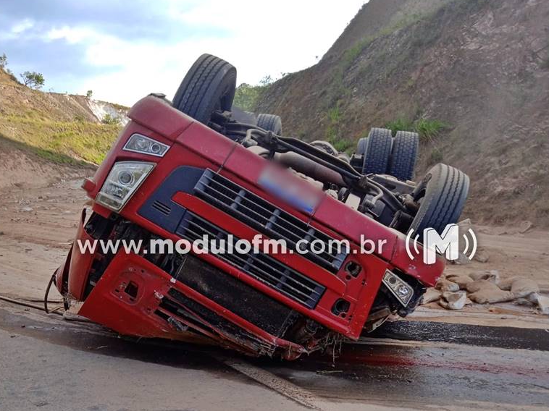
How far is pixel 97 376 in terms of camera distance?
3118 millimetres

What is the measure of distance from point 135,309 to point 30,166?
900 inches

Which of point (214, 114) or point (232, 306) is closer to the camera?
point (232, 306)

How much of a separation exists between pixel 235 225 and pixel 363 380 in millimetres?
1350

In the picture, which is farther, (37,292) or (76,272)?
(37,292)

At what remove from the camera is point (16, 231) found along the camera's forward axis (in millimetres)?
9343

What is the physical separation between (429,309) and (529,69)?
40.2 ft

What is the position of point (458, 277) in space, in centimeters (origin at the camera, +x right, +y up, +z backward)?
(230, -90, -720)

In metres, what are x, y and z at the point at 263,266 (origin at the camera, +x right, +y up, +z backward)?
(-0.06, -0.33, -3.12)

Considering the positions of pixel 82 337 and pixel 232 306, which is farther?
pixel 82 337

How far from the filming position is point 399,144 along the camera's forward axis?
6109mm

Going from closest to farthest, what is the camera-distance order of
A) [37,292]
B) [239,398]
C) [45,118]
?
[239,398] < [37,292] < [45,118]

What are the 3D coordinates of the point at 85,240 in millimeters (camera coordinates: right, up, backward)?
(-1108, -206, -3339)

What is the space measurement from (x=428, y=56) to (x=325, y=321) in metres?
18.7

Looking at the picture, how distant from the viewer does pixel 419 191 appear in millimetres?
4315

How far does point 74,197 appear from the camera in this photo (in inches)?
718

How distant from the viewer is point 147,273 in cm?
315

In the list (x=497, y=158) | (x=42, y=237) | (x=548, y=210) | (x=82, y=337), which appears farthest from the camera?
(x=497, y=158)

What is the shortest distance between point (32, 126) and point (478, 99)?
23148mm

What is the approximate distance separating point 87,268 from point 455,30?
18.9m

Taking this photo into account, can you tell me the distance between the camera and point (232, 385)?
125 inches

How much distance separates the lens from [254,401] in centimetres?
294

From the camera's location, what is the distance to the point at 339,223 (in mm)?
3104
